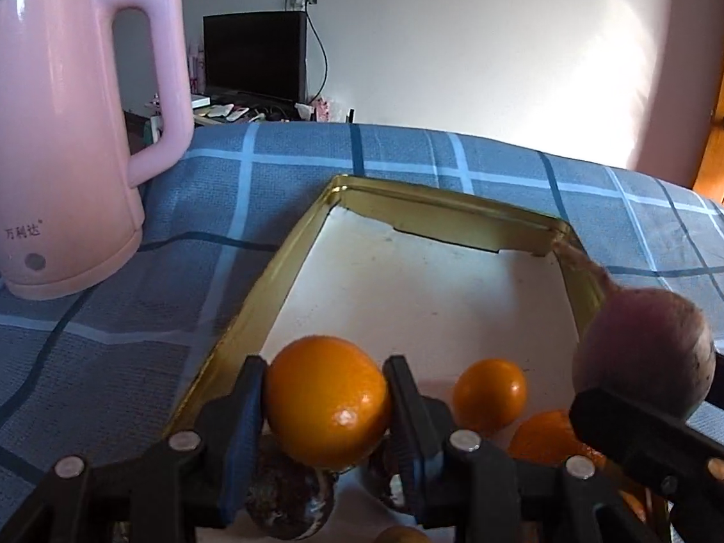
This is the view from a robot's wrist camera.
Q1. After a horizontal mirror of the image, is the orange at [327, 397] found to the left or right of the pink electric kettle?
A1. left

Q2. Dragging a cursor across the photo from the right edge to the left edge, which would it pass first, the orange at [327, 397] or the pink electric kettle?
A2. the orange

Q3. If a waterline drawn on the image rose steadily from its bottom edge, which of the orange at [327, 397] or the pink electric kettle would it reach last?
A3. the pink electric kettle

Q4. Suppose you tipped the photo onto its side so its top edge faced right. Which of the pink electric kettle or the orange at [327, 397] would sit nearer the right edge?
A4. the pink electric kettle

